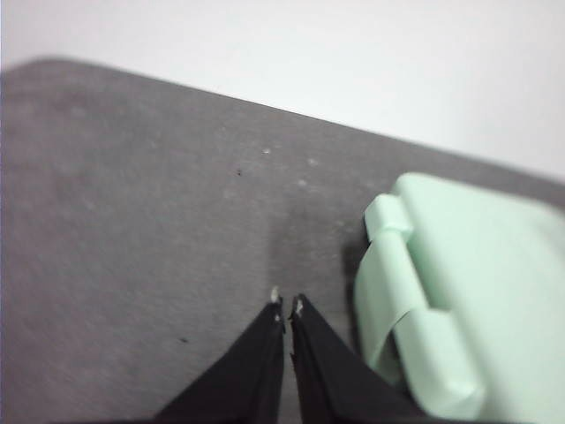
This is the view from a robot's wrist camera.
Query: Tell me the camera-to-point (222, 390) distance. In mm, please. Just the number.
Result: 74
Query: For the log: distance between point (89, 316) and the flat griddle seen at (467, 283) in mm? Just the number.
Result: 228
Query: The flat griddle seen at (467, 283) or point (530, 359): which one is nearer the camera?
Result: point (530, 359)
